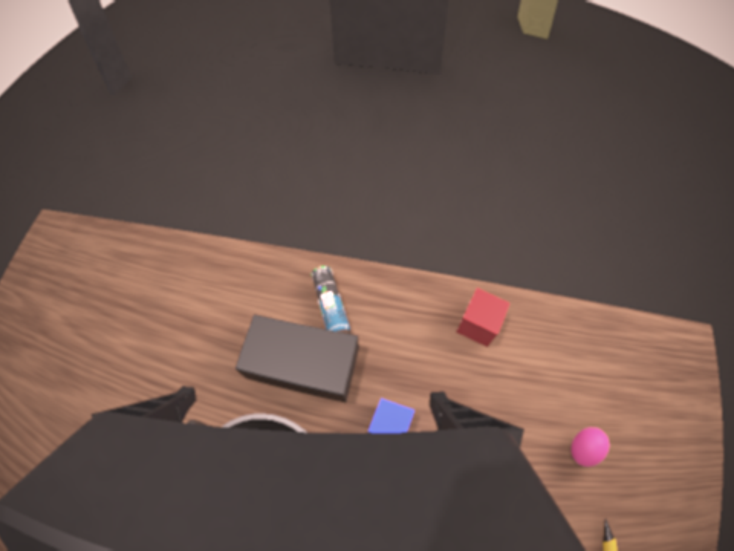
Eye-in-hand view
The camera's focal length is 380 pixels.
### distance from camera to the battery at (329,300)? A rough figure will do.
35 centimeters

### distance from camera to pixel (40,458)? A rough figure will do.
28 centimeters

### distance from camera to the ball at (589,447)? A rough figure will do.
26 centimeters

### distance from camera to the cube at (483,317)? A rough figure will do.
33 centimeters

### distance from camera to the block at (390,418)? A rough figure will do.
29 centimeters

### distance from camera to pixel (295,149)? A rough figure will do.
154 centimeters

